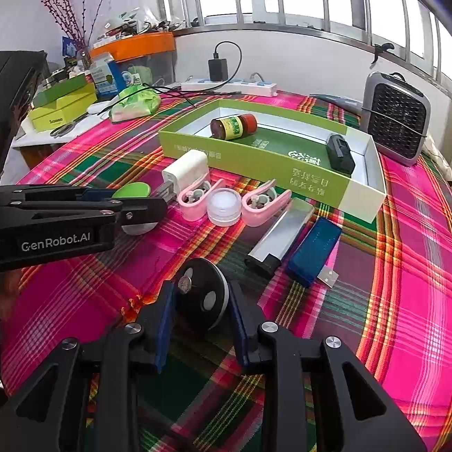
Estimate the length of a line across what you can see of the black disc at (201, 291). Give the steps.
Real size ≈ 4.1 cm
Edges: (200, 257), (204, 332)
Apparent size = √((204 - 200)² + (332 - 257)²) = 75 px
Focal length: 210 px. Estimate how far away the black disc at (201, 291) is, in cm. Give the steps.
Distance from the camera = focal length · real size / apparent size = 210 · 4.1 / 75 = 11.5 cm
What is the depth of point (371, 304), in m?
0.105
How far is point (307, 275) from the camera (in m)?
0.117
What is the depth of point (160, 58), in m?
0.532
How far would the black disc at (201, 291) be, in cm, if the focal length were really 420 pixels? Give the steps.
Distance from the camera = focal length · real size / apparent size = 420 · 4.1 / 75 = 23.0 cm
